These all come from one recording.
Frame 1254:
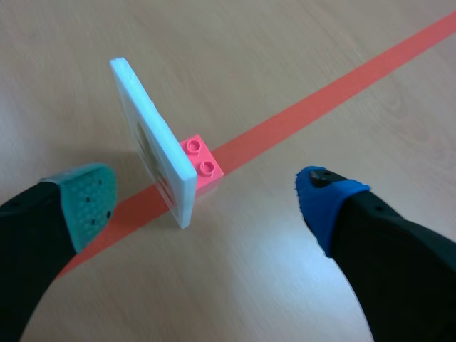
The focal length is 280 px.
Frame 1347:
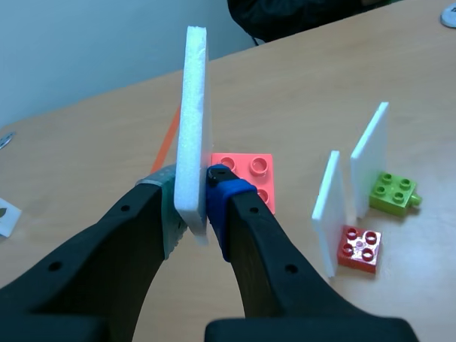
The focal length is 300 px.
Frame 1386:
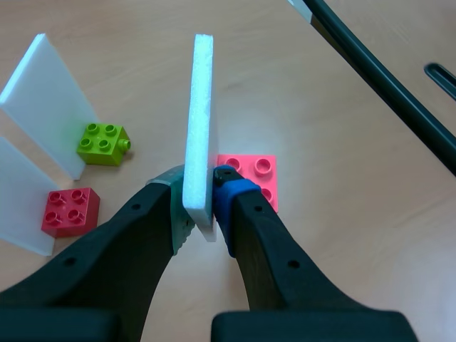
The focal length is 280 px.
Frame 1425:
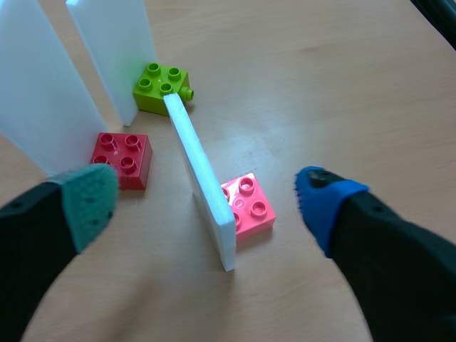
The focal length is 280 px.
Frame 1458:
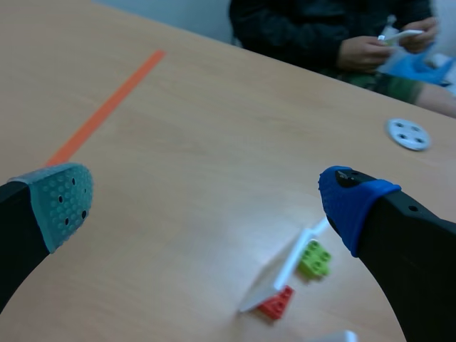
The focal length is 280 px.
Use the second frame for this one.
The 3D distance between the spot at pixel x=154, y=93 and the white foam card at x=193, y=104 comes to 63.1 centimetres.
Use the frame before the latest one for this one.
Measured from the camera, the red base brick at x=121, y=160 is 17.3 centimetres away.
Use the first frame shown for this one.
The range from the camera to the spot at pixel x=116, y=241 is 16.5 centimetres.
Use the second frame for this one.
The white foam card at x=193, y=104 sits 9.6 centimetres from the camera.
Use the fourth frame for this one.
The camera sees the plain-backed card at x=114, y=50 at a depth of 16.8 centimetres.
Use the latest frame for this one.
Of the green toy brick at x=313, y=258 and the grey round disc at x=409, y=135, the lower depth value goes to the green toy brick.
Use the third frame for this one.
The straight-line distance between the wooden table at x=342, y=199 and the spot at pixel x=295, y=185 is 3.9 centimetres.
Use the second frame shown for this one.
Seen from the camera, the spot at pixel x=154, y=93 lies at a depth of 68.5 centimetres.
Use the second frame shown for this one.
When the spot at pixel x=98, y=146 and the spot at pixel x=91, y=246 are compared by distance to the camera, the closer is the spot at pixel x=91, y=246.
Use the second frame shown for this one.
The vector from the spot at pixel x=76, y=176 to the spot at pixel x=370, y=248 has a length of 54.9 centimetres.
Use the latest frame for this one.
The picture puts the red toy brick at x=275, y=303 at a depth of 27.2 centimetres.
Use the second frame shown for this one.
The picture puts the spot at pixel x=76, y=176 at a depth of 59.1 centimetres.
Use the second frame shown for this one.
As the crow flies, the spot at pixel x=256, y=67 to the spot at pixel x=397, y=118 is 29.4 centimetres.
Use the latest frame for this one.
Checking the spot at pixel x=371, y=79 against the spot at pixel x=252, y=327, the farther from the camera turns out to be the spot at pixel x=371, y=79.
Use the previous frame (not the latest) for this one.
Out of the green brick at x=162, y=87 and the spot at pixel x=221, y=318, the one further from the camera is the green brick at x=162, y=87.
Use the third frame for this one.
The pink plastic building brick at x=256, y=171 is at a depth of 14.7 centimetres.
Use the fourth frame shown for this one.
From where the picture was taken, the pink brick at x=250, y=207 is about 16.1 centimetres away.
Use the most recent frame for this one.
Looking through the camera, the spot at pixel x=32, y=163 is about 34.5 centimetres away.
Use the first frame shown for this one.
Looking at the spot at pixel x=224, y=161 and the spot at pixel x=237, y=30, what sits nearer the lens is the spot at pixel x=224, y=161.
